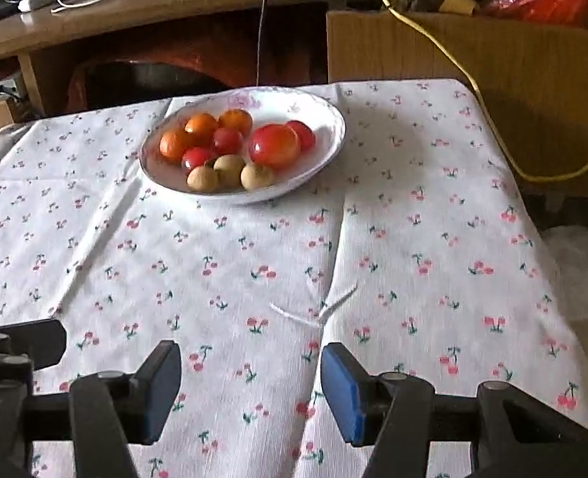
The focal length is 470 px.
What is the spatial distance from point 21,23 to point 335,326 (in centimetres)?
62.8

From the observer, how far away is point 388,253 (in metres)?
0.33

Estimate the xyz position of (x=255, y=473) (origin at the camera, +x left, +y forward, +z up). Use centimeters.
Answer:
(1.8, 22.4, -12.2)

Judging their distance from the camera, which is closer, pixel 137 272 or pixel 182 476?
pixel 182 476

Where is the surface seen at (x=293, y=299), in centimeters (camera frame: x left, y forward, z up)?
(0.0, 31.0, -4.0)

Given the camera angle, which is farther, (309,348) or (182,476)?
(309,348)

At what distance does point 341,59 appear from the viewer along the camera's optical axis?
51.6 centimetres

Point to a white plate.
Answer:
(324, 145)

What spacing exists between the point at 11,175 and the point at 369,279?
0.41 m

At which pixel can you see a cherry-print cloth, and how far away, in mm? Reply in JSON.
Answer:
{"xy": [403, 259], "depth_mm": 325}

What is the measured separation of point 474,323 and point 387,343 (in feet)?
0.19

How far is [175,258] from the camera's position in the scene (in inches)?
13.75

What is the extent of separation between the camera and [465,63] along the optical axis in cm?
49.3

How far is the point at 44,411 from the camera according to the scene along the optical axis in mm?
76

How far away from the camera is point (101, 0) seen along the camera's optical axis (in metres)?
0.56

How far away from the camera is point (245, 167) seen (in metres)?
0.37

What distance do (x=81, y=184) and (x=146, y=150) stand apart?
0.09 metres

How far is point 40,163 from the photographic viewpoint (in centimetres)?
47.5

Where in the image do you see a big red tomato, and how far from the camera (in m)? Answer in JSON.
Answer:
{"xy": [273, 144], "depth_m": 0.378}

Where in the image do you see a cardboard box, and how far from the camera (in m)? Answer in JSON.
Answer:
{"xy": [498, 75], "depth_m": 0.497}

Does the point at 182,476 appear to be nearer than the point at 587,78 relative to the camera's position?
Yes
